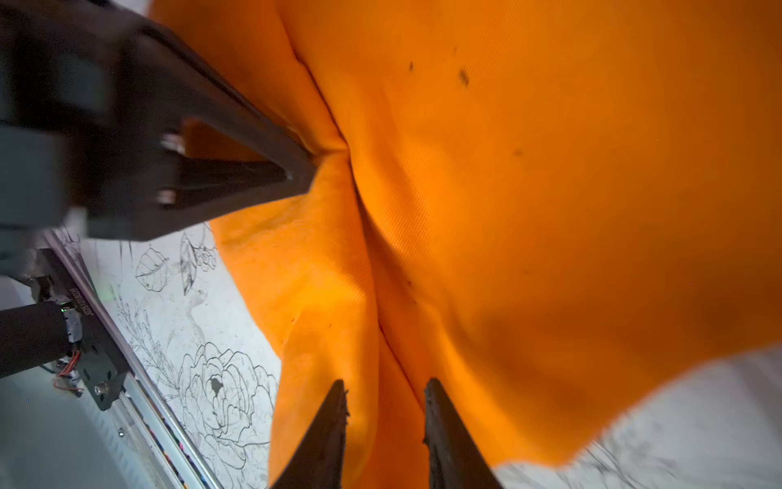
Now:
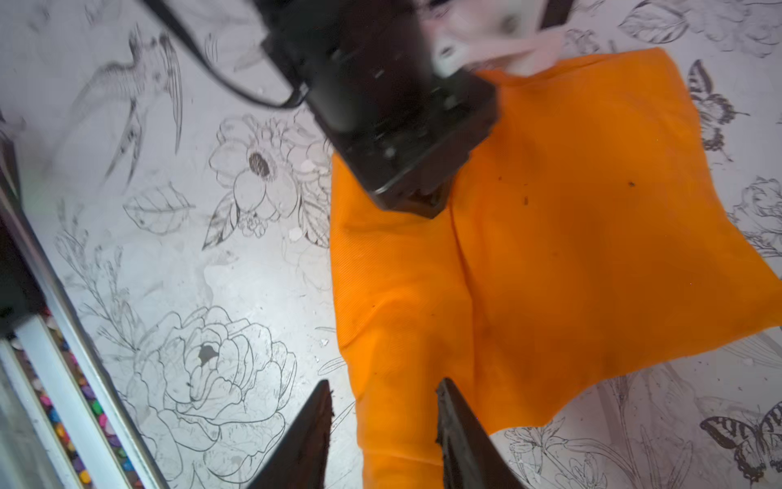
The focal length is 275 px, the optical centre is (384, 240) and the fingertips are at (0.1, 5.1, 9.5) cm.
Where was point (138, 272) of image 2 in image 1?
[159, 326]
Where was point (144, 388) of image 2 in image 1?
[191, 418]
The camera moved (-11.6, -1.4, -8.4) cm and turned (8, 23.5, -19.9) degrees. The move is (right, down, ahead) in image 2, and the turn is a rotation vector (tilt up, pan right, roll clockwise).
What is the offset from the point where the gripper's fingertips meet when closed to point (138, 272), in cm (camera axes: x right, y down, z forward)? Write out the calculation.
In image 1: (159, 326)
Lens distortion: small
With the camera's turn undone = (159, 326) rotated by (-8, -23.5, 19.9) degrees = (-226, 271)
Shift in x = -226 - 138 = -364 px
Pixels from centre = -226 - 384 = -610 px
Depth = (focal length × move right - pixels from centre × move ahead) / shift = (275 × (-11.6) - (-610) × (-8.4)) / (-364) = (-3190 - 5124) / (-364) = -8314 / (-364) = 22.8 cm
Right of the camera ≈ -20.5 cm
Down from the camera ≈ 2.5 cm
Offset = (right, down, depth) - fingertips = (-20.5, 2.5, 22.8) - (0.1, 5.1, 9.5) = (-20.6, -2.6, 13.3) cm
Between the fingers? no
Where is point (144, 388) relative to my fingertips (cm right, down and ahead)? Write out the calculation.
In image 1: (191, 418)
Lens distortion: small
With the camera's turn undone = (191, 418) rotated by (-8, -23.5, 19.9) degrees = (-255, 459)
Shift in x = -255 - 144 = -399 px
Pixels from centre = -255 - 384 = -639 px
Depth = (focal length × move right - pixels from centre × move ahead) / shift = (275 × (-11.6) - (-639) × (-8.4)) / (-399) = (-3190 - 5367.6) / (-399) = -8557.6 / (-399) = 21.4 cm
Right of the camera ≈ -18.8 cm
Down from the camera ≈ 10.8 cm
Offset = (right, down, depth) - fingertips = (-18.8, 10.8, 21.4) - (0.1, 5.1, 9.5) = (-18.9, 5.7, 11.9) cm
Between the fingers? no
